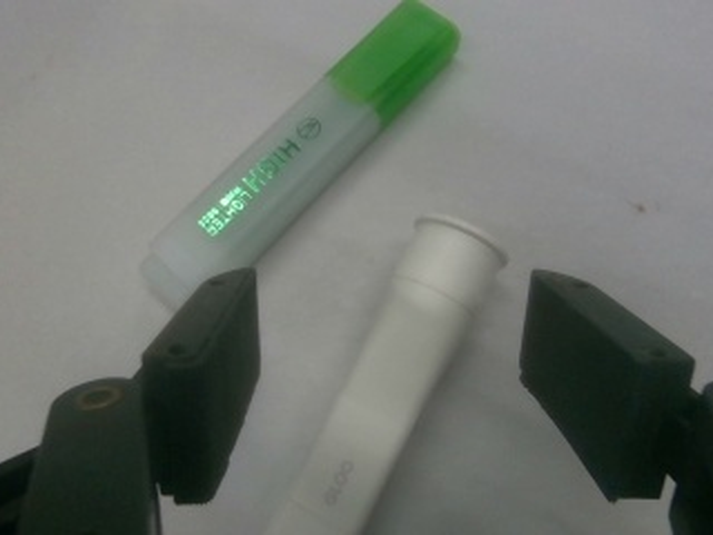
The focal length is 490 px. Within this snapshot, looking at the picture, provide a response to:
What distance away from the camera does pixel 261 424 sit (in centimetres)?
13.3

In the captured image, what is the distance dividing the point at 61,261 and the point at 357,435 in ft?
0.364

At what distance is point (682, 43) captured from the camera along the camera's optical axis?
0.157m

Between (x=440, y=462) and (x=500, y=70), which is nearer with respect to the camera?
(x=440, y=462)

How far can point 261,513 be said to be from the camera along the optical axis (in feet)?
0.418

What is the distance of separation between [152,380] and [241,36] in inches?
5.69

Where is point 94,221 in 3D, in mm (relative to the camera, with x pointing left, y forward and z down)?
(85, 155, -15)

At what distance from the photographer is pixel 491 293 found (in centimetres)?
13.8

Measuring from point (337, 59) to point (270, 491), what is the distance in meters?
0.137

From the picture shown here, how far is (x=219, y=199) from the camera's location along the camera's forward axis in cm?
13.7

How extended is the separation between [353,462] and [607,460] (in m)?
0.054

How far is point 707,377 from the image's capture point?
5.03 inches

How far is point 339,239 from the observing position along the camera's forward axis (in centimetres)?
14.7

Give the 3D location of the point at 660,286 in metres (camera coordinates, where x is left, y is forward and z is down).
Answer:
(-0.084, 0.135, 0.005)

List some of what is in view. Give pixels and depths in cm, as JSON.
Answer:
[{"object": "white tube", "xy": [399, 360], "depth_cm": 11.3}]

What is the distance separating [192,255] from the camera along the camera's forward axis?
0.436 feet

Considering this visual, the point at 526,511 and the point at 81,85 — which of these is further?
the point at 81,85

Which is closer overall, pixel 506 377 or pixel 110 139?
pixel 506 377
